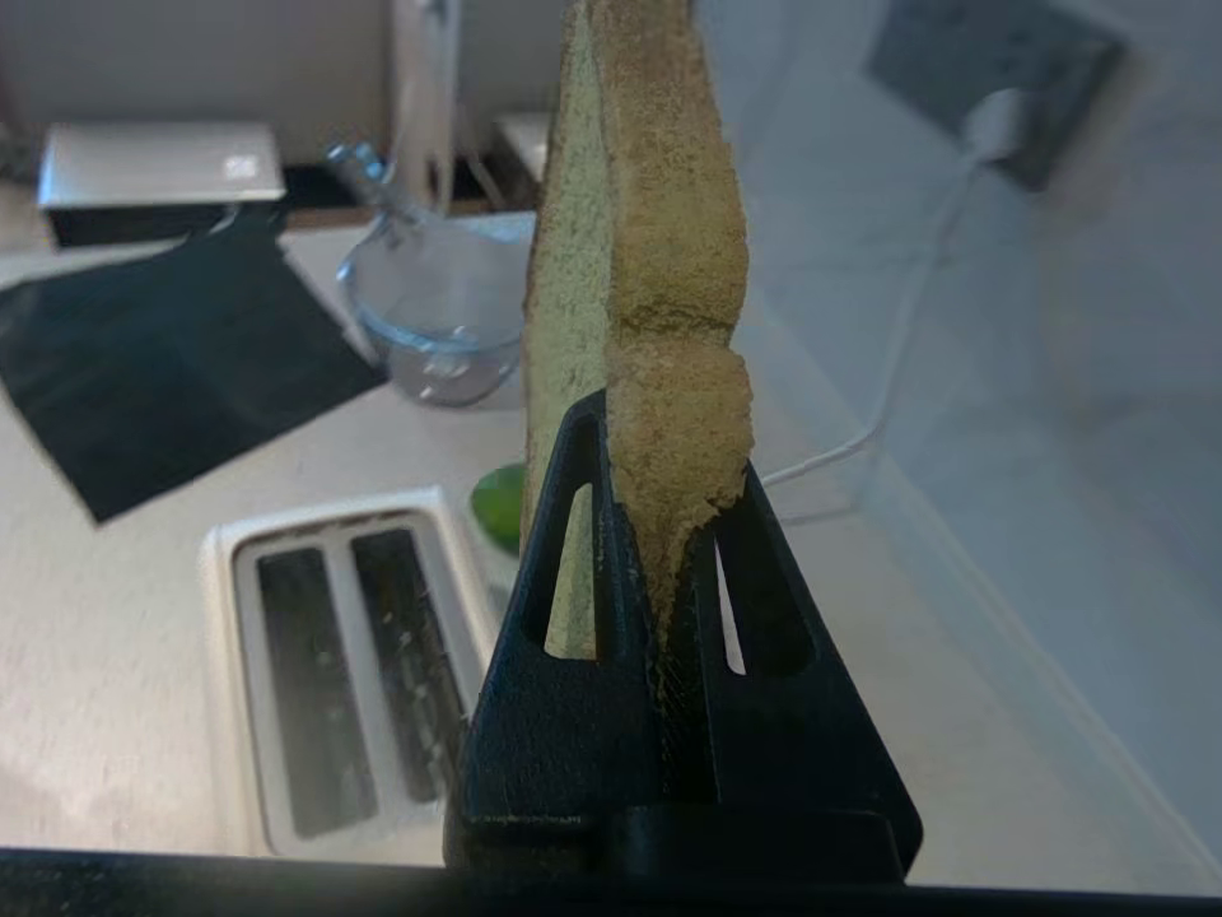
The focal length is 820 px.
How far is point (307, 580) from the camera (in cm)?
37.0
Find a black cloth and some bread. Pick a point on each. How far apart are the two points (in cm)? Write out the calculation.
Black cloth: pixel (172, 354), depth ≈ 67.6 cm
Bread: pixel (637, 284), depth ≈ 9.3 cm
Difference in the image plane ≈ 34.3 cm
Depth difference = 67.6 - 9.3 = 58.3 cm
Total distance = √(difference in the image plane² + depth difference²) = √(34.3² + 58.3²) = 67.6 cm
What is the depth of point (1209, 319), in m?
0.42
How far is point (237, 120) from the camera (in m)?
2.01
